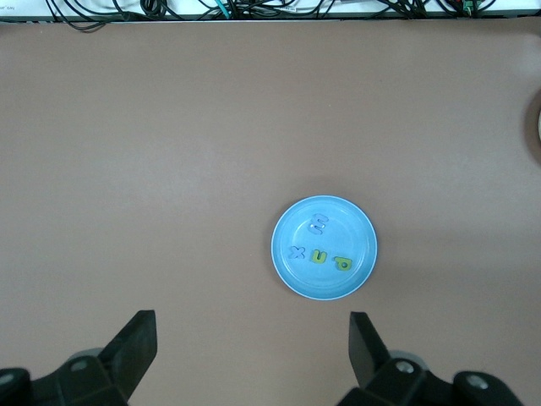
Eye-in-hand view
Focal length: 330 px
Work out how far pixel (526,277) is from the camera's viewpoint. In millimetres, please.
633 mm
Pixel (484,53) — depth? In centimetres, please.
63.3 cm
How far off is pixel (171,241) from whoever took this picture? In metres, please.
0.660 m
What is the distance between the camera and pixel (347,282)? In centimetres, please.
63.1 cm
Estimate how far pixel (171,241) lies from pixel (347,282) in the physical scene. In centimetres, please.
35.9 cm
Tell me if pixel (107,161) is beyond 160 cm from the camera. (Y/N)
N
